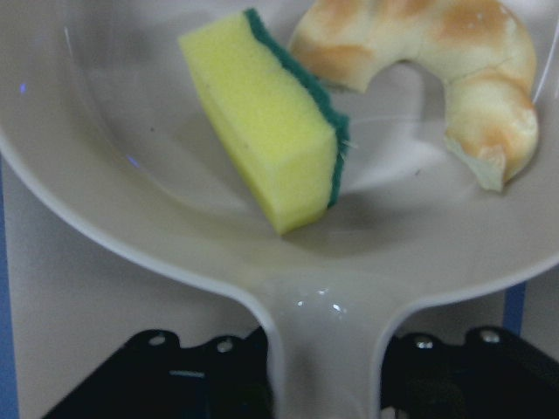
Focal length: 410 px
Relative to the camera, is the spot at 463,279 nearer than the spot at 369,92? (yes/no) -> Yes.
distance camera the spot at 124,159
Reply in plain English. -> About 16.8 centimetres from the camera.
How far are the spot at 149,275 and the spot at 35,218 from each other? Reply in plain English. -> My estimate is 5.4 centimetres.
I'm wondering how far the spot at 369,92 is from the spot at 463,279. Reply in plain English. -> 8.8 centimetres
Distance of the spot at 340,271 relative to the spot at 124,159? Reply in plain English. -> That's roughly 9.8 centimetres.
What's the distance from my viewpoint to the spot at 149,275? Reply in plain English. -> I'd say 18.5 centimetres.
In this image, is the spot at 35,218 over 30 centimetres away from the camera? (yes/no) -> No.
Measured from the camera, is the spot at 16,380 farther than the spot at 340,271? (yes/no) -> Yes.
